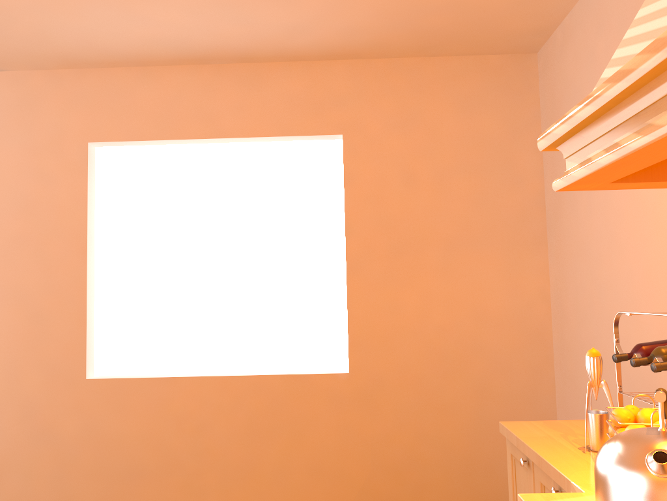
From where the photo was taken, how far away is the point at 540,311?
323 centimetres

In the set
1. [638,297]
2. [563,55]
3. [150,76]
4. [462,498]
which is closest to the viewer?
[638,297]

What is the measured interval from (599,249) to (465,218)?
2.75 feet

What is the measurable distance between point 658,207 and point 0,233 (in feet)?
11.0

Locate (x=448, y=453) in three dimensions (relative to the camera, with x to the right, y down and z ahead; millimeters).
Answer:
(634, 1115, 3185)

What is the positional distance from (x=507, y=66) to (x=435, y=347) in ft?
5.46

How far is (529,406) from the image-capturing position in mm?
3195

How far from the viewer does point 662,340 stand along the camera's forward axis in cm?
182

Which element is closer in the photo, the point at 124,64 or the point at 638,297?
the point at 638,297

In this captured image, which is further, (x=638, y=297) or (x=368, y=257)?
(x=368, y=257)

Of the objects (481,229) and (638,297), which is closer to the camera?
(638,297)

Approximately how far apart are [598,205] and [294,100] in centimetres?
175

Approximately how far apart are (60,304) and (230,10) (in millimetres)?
1880

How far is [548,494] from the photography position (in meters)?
1.29

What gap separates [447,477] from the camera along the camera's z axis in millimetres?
3175

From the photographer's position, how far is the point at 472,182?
10.8 feet

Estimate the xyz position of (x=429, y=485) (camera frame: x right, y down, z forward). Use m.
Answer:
(0.53, 1.29, 3.17)

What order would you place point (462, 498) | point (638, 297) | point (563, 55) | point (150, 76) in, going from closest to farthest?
point (638, 297) < point (563, 55) < point (462, 498) < point (150, 76)

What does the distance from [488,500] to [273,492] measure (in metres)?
1.18

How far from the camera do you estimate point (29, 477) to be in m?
3.23

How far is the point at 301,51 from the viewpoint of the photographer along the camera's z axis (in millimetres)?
3239

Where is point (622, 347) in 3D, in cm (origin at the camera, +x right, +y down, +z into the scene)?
(120, 40, 241)

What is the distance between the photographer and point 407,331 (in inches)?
128
